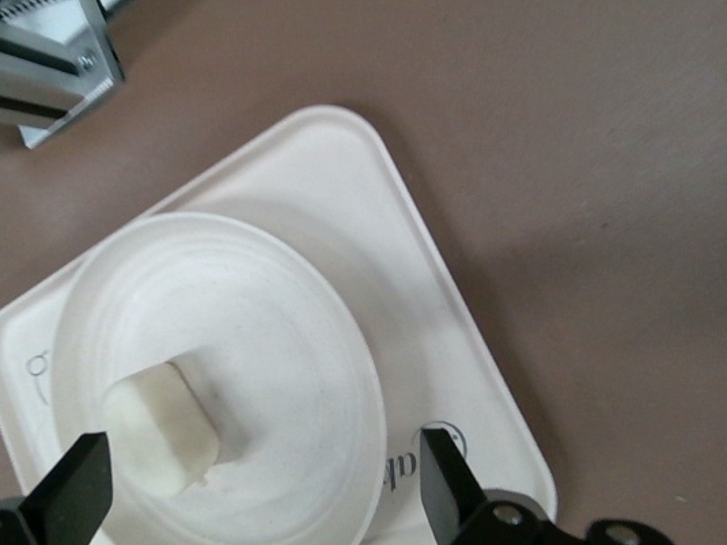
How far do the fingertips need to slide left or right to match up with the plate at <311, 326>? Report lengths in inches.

0.7 in right

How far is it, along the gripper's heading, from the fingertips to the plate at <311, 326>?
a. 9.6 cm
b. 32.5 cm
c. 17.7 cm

a

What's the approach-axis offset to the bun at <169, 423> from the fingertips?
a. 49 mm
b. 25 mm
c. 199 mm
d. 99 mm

d

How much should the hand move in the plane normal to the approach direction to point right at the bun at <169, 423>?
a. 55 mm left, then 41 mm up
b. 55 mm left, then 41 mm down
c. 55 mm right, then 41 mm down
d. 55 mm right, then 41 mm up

b

